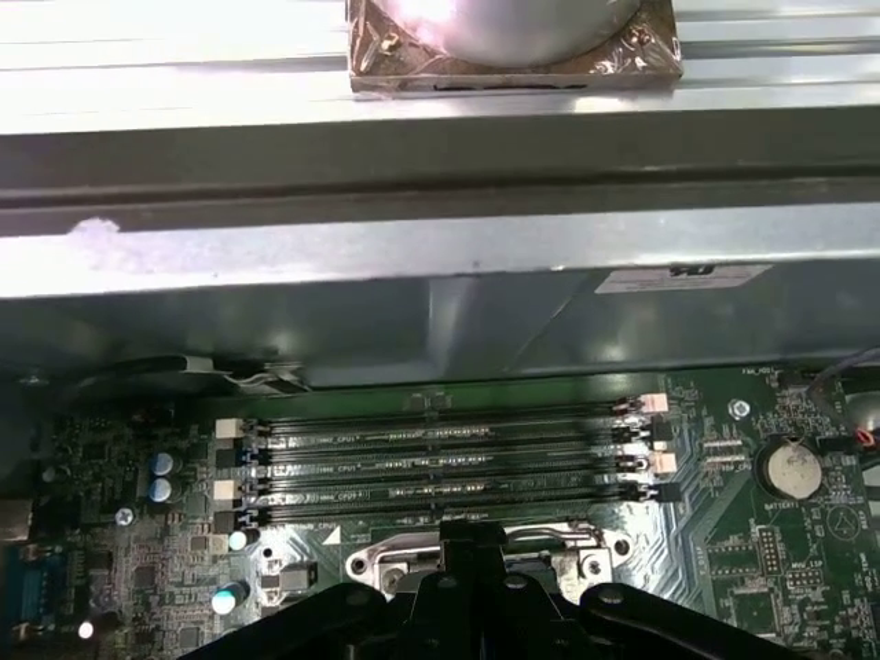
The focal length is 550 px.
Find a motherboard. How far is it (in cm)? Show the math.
Location: (704, 488)
Endpoints: (33, 513), (869, 513)
Apparent size = 869 - 33 = 836 px
Actual size: about 29.6 cm
Depth = focal length * actual size / apparent size = 550 * 29.6 / 836 = 19.5 cm
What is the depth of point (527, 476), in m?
0.201
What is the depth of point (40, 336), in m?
0.123
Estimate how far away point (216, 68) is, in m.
0.258
